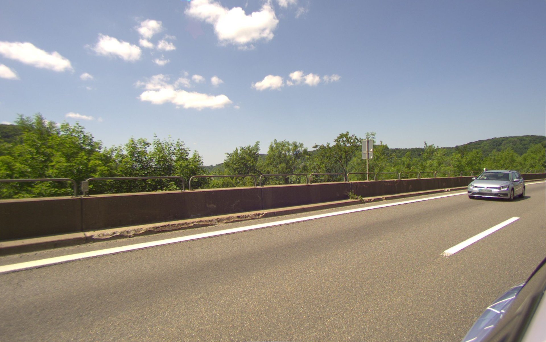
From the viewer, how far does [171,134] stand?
1443 cm

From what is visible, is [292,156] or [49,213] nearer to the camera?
[49,213]

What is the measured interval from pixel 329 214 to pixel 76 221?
6.81 m

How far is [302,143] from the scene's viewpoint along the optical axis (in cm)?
3048

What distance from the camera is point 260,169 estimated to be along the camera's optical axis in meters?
22.8

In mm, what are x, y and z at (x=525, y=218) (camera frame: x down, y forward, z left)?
(1453, 8476, -7692)

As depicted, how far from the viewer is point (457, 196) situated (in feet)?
48.2

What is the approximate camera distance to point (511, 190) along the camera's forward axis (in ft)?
43.2

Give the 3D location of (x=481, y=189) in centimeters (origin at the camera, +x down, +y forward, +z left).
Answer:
(100, 1362, -1023)

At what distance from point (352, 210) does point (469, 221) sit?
3348 mm

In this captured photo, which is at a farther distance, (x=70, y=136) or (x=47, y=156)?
(x=47, y=156)

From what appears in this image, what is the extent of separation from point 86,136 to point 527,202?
1901 cm

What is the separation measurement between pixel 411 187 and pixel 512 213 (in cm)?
704

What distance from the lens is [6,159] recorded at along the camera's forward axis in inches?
373

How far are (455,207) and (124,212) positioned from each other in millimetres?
11337

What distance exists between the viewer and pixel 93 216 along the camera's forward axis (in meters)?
6.25

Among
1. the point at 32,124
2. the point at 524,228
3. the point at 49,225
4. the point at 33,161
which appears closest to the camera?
the point at 49,225

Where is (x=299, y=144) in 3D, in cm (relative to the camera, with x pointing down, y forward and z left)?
(-245, 3056, -320)

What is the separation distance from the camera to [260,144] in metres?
30.3

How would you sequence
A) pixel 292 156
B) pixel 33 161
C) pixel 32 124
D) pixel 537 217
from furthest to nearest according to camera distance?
1. pixel 292 156
2. pixel 32 124
3. pixel 33 161
4. pixel 537 217

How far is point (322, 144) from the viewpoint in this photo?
100 feet

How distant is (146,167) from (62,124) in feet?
11.9

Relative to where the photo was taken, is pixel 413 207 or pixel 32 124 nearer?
pixel 413 207
